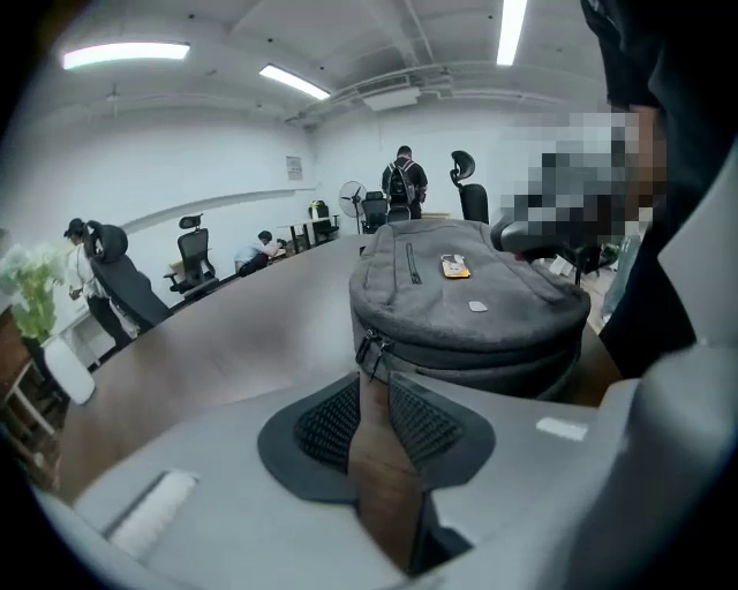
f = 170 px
> Which of the spot at (496, 175) and the zip pulls at (363, 349) is the camera farther from?
spot at (496, 175)
> Which of the spot at (291, 167) and the spot at (221, 197) is the camera farther from?
spot at (291, 167)
> Which of the spot at (373, 282) and the spot at (265, 205) is the camera farther from?
spot at (265, 205)
> Which of the spot at (383, 342) and the spot at (368, 161) is the camera farther from?
spot at (368, 161)
